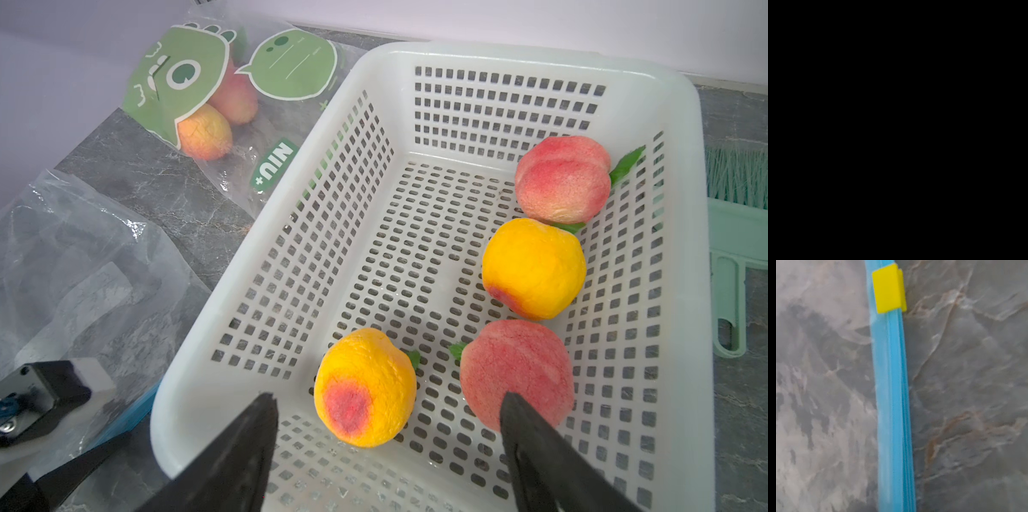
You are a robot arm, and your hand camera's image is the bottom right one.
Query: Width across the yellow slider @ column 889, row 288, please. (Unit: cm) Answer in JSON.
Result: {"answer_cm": 1.1}
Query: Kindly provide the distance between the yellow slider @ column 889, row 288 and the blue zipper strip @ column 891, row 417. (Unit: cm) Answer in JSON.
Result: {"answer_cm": 4.4}
